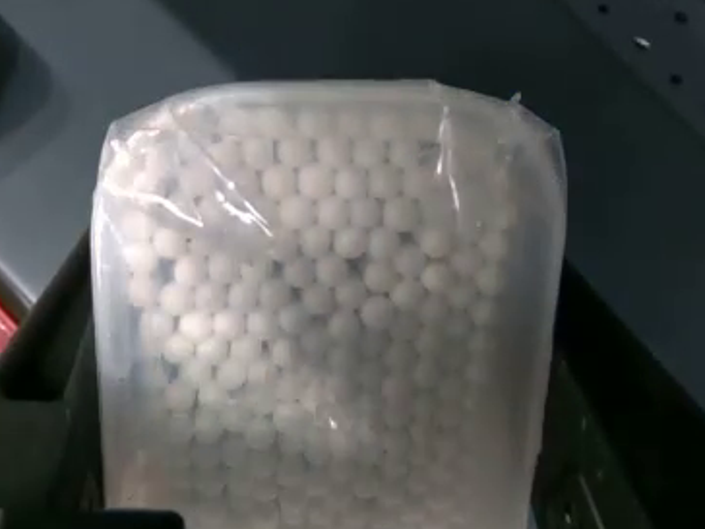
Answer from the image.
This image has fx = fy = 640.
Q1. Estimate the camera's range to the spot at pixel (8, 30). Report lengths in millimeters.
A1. Approximately 264 mm

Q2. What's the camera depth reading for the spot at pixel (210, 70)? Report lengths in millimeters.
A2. Approximately 281 mm

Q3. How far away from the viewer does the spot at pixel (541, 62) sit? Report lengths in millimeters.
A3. Approximately 319 mm

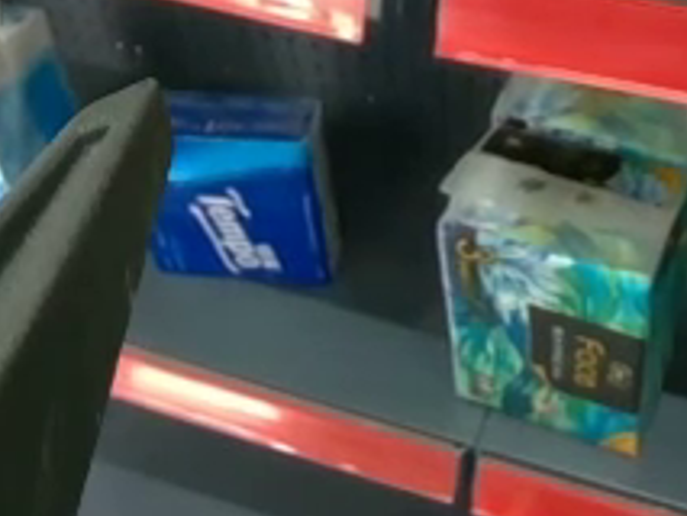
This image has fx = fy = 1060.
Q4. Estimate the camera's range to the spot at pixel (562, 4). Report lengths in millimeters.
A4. Approximately 443 mm

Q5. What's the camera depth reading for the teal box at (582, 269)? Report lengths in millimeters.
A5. Approximately 633 mm

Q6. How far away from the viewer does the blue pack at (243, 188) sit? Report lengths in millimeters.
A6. Approximately 856 mm

